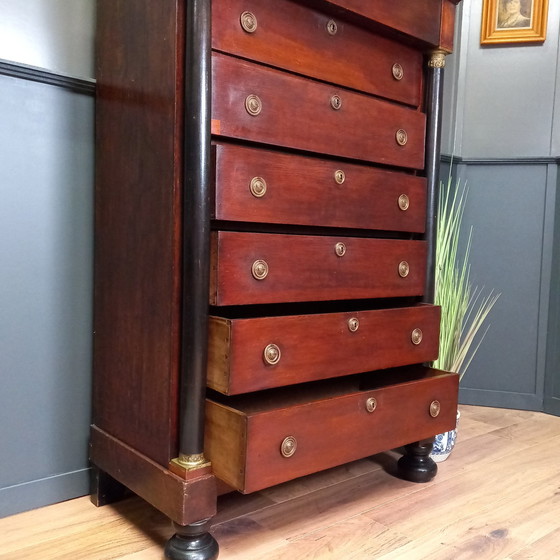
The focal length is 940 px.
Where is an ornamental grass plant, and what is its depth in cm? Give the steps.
Position in the image: (457, 287)
Opposite edges: (449, 175), (461, 377)
Span in the image = sqrt((461 - 449)^2 + (377 - 175)^2) = 202 px
True span ≈ 73.1 cm
Depth = focal length * true span / span in the image = 940 * 73.1 / 202 = 340.2 cm
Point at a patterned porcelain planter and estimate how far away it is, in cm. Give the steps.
Position in the image: (444, 443)
Opposite edges: (435, 461), (460, 413)
Span in the image = sqrt((460 - 435)^2 + (461 - 413)^2) = 54 px
True span ≈ 17.9 cm
Depth = focal length * true span / span in the image = 940 * 17.9 / 54 = 311.6 cm
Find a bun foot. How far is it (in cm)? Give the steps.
Position in the image: (417, 462)
Opposite edges: (412, 481), (424, 441)
Span in the image = sqrt((424 - 412)^2 + (481 - 441)^2) = 42 px
True span ≈ 13.1 cm
Depth = focal length * true span / span in the image = 940 * 13.1 / 42 = 293.2 cm
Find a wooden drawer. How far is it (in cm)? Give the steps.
Position in the image: (321, 426)
Opposite edges: (205, 450), (455, 400)
Span in the image = sqrt((455 - 205)^2 + (450 - 400)^2) = 255 px
True span ≈ 67.9 cm
Depth = focal length * true span / span in the image = 940 * 67.9 / 255 = 250.3 cm
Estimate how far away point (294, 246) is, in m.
2.486
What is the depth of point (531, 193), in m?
3.730
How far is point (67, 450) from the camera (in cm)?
273.8
